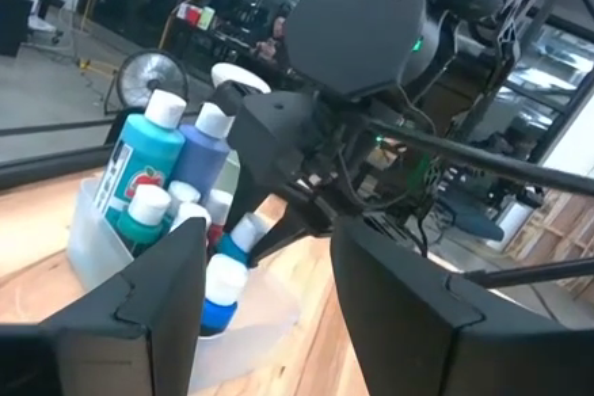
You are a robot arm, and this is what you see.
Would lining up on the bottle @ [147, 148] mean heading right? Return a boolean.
False

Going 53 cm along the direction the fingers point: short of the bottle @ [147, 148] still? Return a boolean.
False

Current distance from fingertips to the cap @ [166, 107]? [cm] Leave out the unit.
24.6

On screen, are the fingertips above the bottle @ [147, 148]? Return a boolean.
False

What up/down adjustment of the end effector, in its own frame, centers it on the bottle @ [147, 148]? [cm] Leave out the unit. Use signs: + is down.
5.1

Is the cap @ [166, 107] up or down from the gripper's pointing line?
down

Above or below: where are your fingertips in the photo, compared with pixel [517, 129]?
Below

